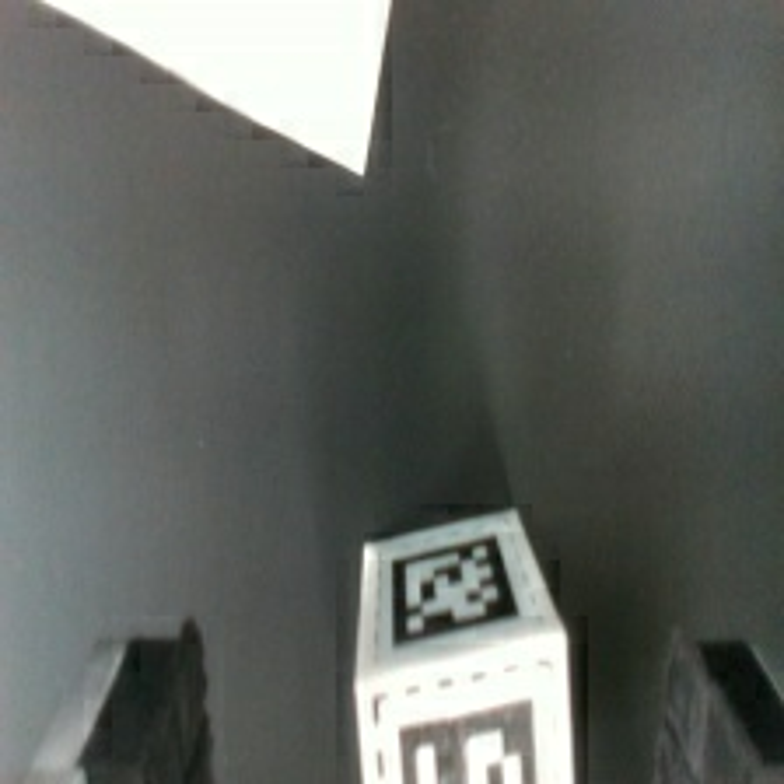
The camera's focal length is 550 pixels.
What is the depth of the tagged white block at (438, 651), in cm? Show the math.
Actual size ≈ 3.1 cm
Endpoints: (360, 655), (566, 646)
Size in the image = sqrt((566 - 360)^2 + (655 - 646)^2) = 206 px
Depth = focal length * actual size / size in the image = 550 * 3.1 / 206 = 8.3 cm
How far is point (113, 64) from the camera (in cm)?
10.0
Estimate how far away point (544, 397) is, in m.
0.107
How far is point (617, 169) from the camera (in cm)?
10.3
